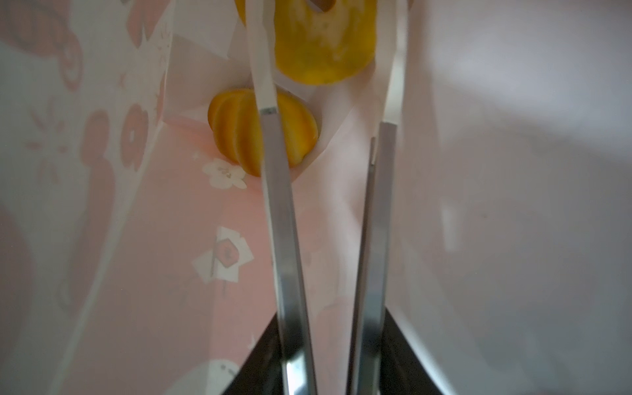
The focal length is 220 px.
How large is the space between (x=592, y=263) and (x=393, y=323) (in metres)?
0.091

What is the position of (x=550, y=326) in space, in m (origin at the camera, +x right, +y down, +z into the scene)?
(0.098, 0.057, 0.099)

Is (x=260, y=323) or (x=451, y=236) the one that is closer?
(x=451, y=236)

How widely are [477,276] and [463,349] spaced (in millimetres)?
40

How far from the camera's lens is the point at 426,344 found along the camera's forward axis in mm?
135

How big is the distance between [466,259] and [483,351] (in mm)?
44

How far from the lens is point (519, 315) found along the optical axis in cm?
10.7

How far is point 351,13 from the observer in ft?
0.385

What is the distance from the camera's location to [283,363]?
0.213ft

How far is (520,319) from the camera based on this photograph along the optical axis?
106mm

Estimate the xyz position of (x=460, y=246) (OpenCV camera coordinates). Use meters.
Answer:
(0.072, 0.029, 0.123)

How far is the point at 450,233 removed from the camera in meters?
0.126

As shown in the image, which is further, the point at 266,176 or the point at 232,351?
the point at 232,351

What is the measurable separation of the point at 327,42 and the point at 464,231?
124mm

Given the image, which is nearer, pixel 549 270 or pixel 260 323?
pixel 549 270

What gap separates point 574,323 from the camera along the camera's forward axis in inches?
3.72

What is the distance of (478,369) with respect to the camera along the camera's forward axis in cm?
11.7
